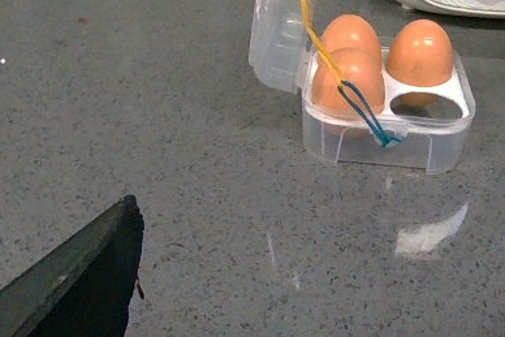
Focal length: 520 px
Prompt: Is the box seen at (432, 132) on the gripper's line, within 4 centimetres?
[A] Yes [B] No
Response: B

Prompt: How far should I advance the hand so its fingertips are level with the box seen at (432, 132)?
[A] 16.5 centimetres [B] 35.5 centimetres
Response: A

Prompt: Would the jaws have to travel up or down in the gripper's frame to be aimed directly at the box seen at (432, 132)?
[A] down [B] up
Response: A

